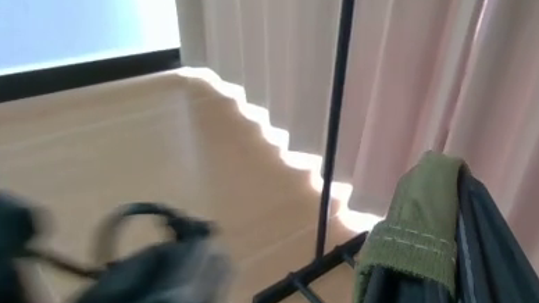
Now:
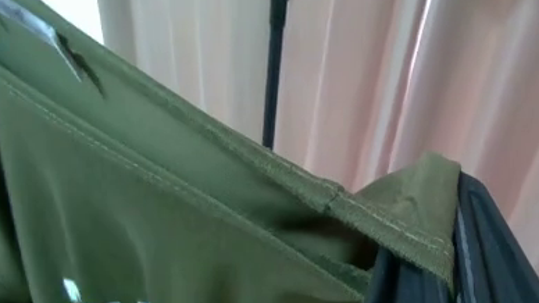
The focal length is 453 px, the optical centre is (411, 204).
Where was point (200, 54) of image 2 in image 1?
[265, 18]
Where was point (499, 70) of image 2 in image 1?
out of view
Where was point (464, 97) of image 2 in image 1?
[530, 60]
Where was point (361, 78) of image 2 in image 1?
[425, 41]
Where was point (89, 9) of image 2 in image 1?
out of view
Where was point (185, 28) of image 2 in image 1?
out of view
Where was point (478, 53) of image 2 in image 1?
out of view
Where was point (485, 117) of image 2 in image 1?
out of view
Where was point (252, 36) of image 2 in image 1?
out of view
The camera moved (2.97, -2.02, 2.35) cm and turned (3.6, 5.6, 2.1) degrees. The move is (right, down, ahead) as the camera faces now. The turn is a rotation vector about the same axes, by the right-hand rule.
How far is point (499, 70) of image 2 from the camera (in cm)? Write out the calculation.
Same point in image 1: out of view, so can't triangulate
Depth by eye ≈ 78.5 cm
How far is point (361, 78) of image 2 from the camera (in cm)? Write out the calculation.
Same point in image 1: (425, 41)
Lens distortion: small
Corrected for the turn = (425, 41) rotated by (-3.6, -5.6, -2.1) degrees = (375, 73)
Parallax in x = 375 - 361 = 14 px
Pixels from centre = 375 - 411 = -36 px
Depth = (focal length × move right - pixels from centre × move ahead) / parallax = (453 × 2.97 - (-36) × 2.35) / 14 = (1345.41 - (-84.6)) / 14 = 1430.01 / 14 = 102.1 cm
